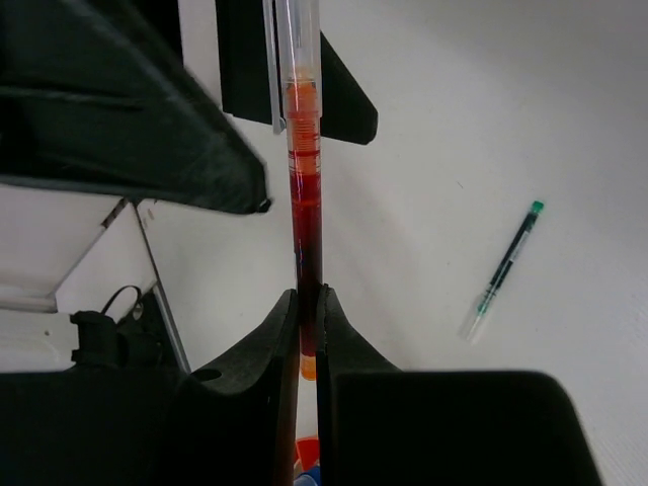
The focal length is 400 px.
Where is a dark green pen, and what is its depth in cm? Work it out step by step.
Location: (537, 208)
Edge pixels: (465, 337), (540, 202)
Size in pixels = √((540 - 465)² + (337 - 202)²) = 154 px
Physical size ≈ 13.9 cm
Depth = focal length · physical size / size in pixels = 400 · 13.9 / 154 = 36.1 cm
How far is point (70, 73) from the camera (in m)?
0.097
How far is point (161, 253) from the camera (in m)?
0.654
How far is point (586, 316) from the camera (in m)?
0.320
